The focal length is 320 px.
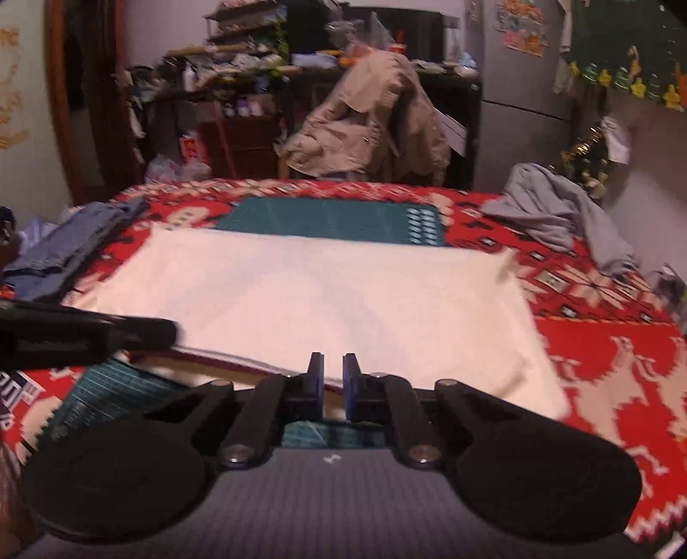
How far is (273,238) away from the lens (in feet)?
1.124

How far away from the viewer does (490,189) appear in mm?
1427

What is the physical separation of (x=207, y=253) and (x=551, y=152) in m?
1.641

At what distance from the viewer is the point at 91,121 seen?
2060 millimetres

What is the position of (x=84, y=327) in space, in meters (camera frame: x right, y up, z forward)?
(-0.090, -0.016, 0.091)

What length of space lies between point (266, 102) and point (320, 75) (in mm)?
427

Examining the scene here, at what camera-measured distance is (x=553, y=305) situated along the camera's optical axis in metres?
0.261

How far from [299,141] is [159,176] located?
1.371 metres

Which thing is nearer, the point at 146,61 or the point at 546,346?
the point at 546,346

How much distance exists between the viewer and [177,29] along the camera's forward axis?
1.570 m

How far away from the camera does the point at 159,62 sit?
164.1cm

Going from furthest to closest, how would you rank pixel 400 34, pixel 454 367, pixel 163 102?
1. pixel 163 102
2. pixel 400 34
3. pixel 454 367

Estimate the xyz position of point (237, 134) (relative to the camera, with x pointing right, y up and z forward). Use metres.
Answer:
(-0.554, 0.881, 1.702)

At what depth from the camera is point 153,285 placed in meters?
0.280

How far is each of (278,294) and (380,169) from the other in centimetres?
92.5

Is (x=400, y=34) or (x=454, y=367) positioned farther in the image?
(x=400, y=34)

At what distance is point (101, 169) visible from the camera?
2.325 meters

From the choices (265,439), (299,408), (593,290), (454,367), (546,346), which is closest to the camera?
(265,439)

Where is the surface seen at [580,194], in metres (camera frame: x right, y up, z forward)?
(0.376, 0.133, 0.357)

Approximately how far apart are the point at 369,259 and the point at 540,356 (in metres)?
0.178

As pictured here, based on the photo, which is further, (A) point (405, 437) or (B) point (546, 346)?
(B) point (546, 346)

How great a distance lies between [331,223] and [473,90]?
133.9 centimetres

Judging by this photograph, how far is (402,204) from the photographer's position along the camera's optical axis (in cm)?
46.3
